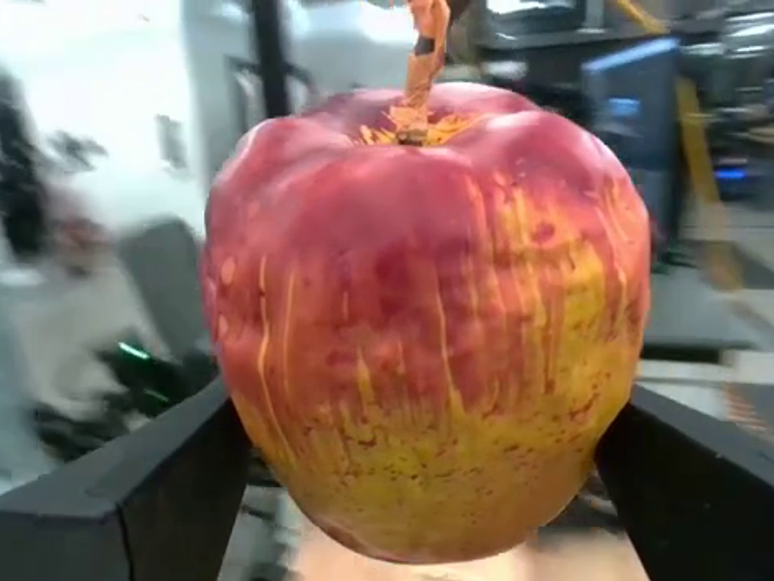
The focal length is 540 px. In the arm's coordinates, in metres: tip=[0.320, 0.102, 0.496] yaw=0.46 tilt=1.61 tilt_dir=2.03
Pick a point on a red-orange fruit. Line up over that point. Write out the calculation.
Red-orange fruit: pixel (425, 272)
Going straight down, the gripper lands at: (428, 389)
Error right in the picture ≈ -0.003 m
Error up in the picture ≈ -0.033 m (measured in the arm's xy plane; from this camera angle, the point appears above the landing spot)
Picture right, in the arm's axes = (cos(yaw), sin(yaw)) = (cos(0.46), sin(0.46)) = (0.896, 0.444)
Picture up, in the arm's axes = (-sin(yaw), cos(yaw)) = (-0.444, 0.896)
Move = error right × picture right + error up × picture up = -0.003 × (0.896, 0.444) + (-0.033) × (-0.444, 0.896) = (0.012, -0.031) m
New position = tip + move = (0.320, 0.102) + (0.012, -0.031) = (0.332, 0.071) m
Distance to move = √(0.012² + (-0.031)²) = 0.033 m
Lined up before moving (within 0.02 m)? 0.033 ≥ 0.02, so no
